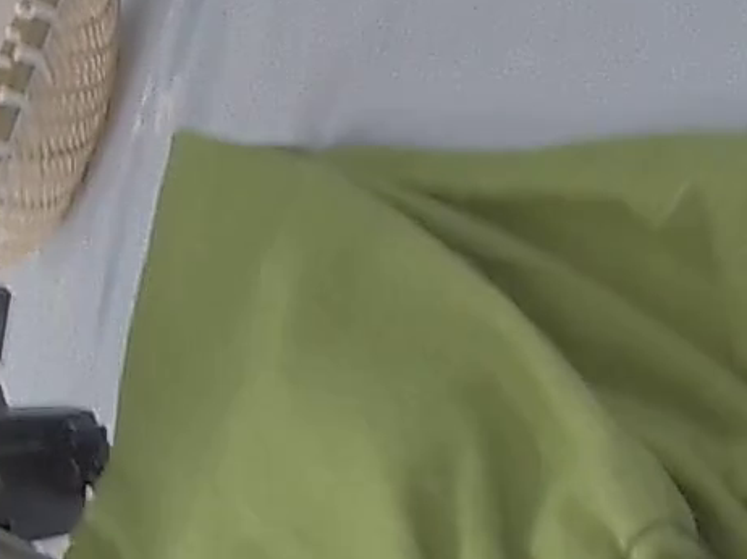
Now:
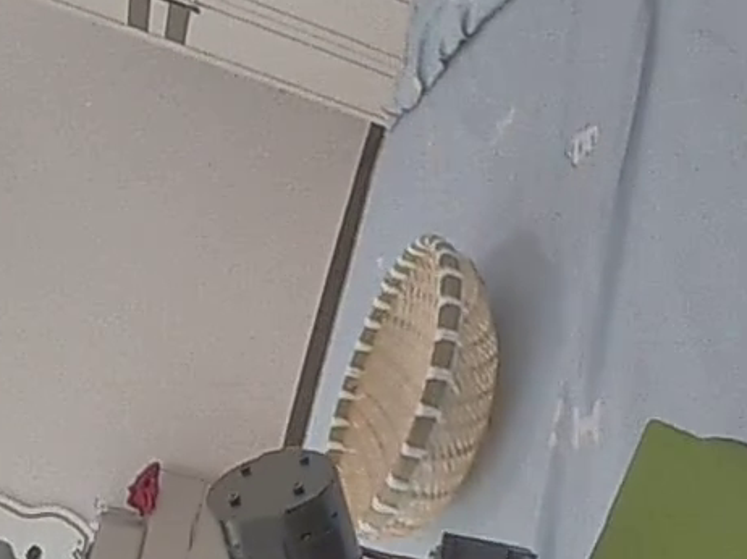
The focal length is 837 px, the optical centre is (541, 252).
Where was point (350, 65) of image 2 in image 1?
out of view
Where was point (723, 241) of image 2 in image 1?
out of view
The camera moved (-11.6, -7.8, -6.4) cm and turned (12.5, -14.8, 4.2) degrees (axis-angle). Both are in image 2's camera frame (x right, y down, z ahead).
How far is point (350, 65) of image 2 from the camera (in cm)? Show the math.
In image 1: out of view, so can't triangulate
Depth by eye ~ 238.5 cm
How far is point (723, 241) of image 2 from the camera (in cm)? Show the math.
In image 1: out of view, so can't triangulate
Depth by eye ~ 46.6 cm
